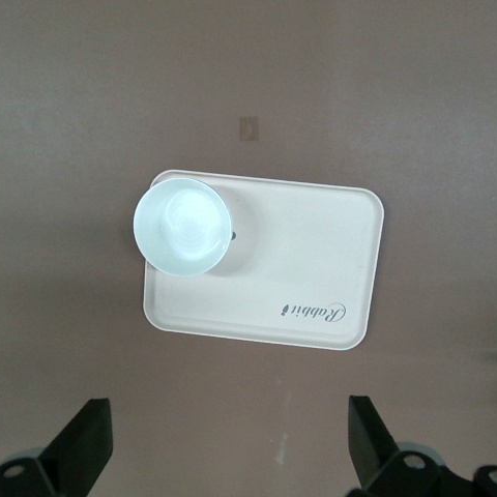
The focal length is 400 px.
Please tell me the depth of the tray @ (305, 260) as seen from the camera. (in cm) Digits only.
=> 53.8
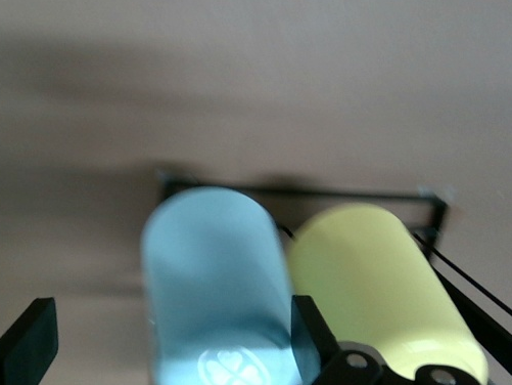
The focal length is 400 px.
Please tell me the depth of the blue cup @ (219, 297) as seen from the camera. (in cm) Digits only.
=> 16.2
